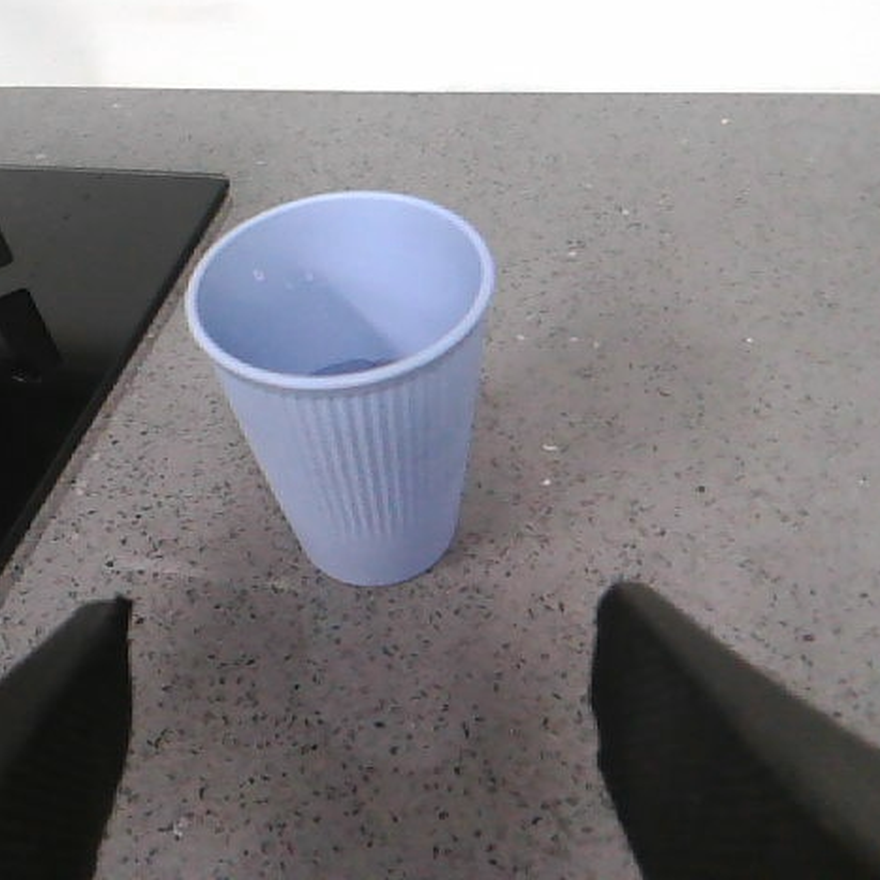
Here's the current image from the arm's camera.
Looking at this photo, what's the depth of the cup at column 345, row 381 in meters? A rough figure will do.
0.22
